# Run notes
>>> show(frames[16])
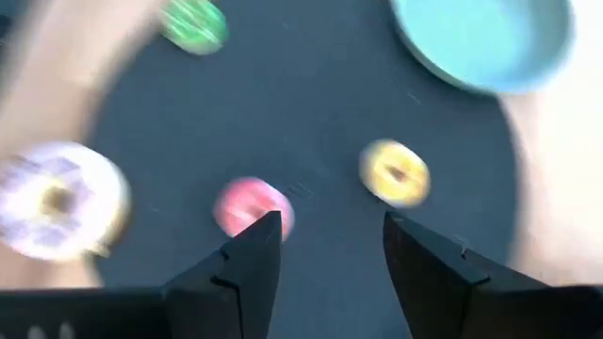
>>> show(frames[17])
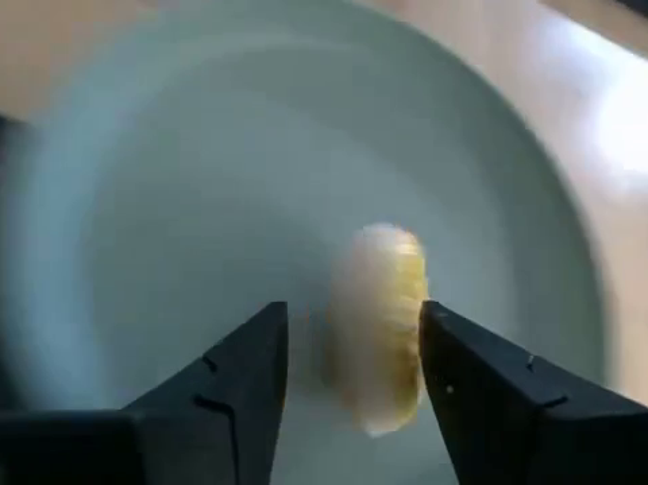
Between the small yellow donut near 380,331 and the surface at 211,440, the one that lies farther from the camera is the small yellow donut near 380,331.
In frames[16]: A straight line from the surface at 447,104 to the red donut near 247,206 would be 20.4 cm long.
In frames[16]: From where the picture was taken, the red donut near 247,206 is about 22.7 cm away.
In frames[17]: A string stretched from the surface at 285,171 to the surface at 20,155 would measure 7.7 cm.
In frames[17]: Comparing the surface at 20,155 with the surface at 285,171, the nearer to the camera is the surface at 20,155.
